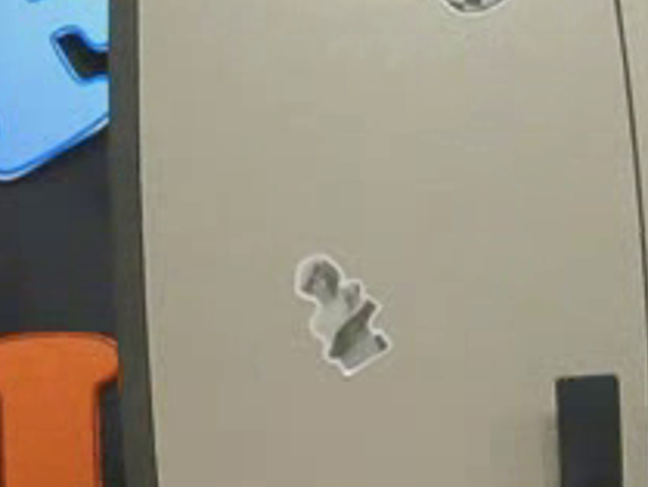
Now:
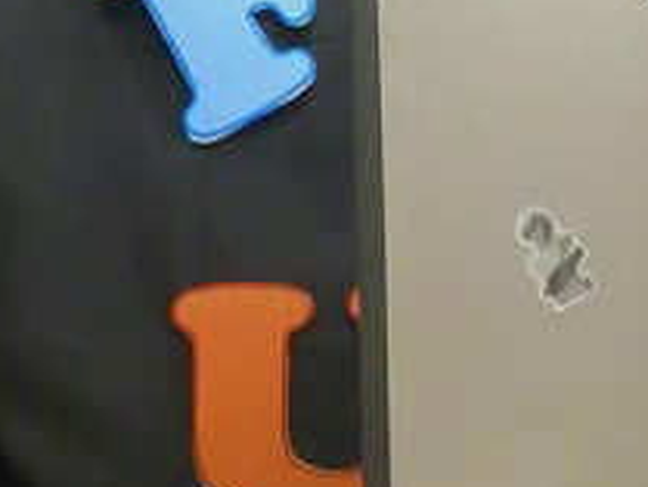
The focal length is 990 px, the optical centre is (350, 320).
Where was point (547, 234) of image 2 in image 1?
[331, 285]
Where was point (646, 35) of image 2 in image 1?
[447, 46]
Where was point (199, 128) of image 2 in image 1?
[0, 165]
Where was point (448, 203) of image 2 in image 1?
[214, 246]
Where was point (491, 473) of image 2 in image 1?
out of view
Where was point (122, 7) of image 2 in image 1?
out of view
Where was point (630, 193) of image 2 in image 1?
[426, 229]
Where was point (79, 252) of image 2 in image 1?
out of view
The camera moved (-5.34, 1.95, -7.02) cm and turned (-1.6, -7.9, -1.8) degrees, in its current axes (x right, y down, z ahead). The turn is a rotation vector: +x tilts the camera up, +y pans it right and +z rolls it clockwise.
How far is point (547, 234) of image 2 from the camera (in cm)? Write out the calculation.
Match in image 1: (331, 285)
Lens distortion: too large to triangulate
Depth ~ 54.2 cm
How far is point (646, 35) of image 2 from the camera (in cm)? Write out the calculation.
Match in image 1: (447, 46)
Lens distortion: too large to triangulate
Depth ~ 53.1 cm
